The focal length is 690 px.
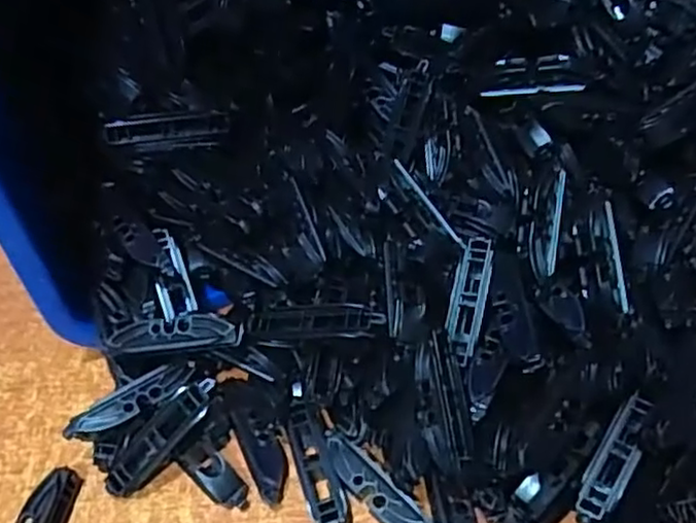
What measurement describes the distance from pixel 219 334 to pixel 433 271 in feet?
0.411

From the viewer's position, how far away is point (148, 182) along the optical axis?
0.430m

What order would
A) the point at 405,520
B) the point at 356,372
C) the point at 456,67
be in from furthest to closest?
the point at 456,67 > the point at 356,372 > the point at 405,520

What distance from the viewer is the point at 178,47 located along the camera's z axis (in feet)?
1.407

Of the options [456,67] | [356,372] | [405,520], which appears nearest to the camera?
[405,520]

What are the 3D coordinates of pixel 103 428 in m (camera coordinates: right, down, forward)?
(-0.134, 0.091, 0.375)

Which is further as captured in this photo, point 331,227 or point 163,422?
point 331,227

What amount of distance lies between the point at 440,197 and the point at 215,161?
0.443 feet

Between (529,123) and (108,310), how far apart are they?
0.916 feet

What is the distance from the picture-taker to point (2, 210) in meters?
0.339

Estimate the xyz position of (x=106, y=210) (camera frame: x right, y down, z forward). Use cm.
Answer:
(-15.0, -3.2, 42.5)

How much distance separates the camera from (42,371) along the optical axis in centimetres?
43.8

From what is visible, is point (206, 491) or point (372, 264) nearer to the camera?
point (206, 491)

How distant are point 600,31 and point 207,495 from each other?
363 millimetres

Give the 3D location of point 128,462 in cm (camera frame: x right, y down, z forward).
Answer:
(-11.9, 10.9, 37.2)

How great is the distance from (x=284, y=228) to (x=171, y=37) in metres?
0.144

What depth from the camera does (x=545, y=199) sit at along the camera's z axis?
0.385 m

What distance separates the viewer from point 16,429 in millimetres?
409

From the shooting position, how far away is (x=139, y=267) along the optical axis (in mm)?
418

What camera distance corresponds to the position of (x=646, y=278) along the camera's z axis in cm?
37.0

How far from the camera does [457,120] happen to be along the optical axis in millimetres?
424

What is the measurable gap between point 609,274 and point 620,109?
0.339 feet
